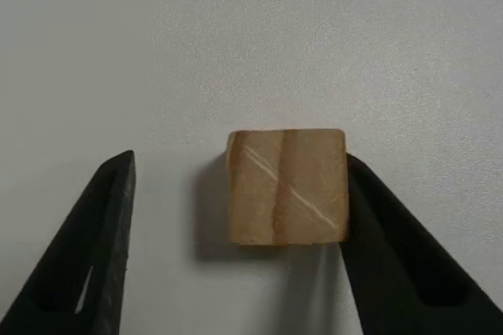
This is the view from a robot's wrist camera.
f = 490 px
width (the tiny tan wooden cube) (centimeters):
2.5
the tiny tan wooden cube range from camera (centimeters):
10.4
